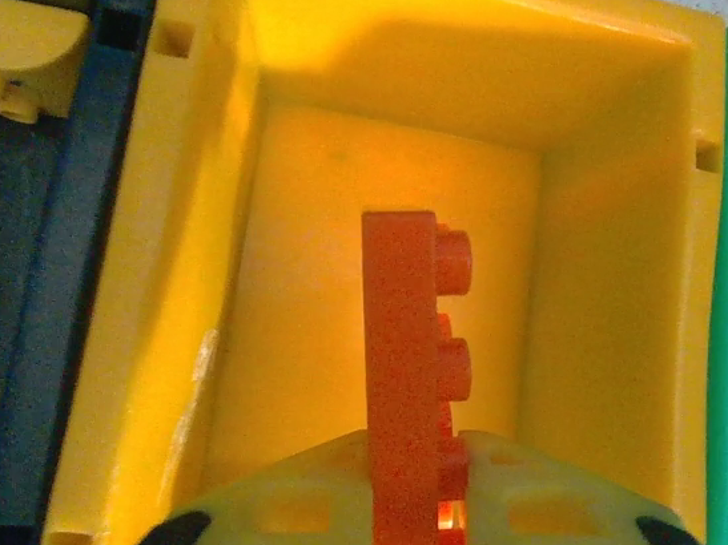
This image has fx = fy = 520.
In a photo editor, should I drag the orange lego at (409, 336) left or right to bring it horizontally closer to the yellow brick at (28, 51)? left
A sideways reach starts at the orange lego at (409, 336) and ends at the yellow brick at (28, 51). Which image direction is that, left or right? left
In a NumPy image array indexed as img[row, col] with row 0 at the top, is the row index of the orange lego at (409, 336) smaller than that of the yellow brick at (28, 51)? no
